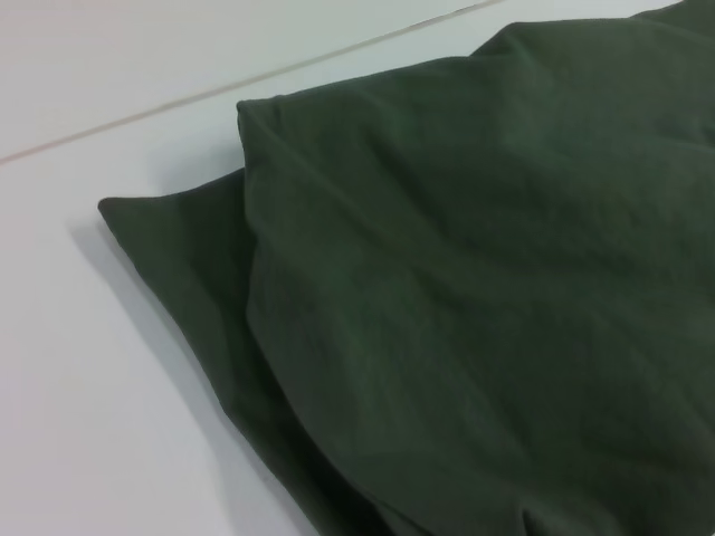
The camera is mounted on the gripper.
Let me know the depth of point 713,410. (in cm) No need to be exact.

22

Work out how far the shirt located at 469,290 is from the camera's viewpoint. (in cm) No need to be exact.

25

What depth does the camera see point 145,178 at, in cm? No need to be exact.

29

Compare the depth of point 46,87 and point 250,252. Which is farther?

point 46,87

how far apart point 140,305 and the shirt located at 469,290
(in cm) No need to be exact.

12

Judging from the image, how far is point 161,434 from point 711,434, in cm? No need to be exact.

17

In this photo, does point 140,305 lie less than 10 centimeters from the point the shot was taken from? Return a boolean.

False

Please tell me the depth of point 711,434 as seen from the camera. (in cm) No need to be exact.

22

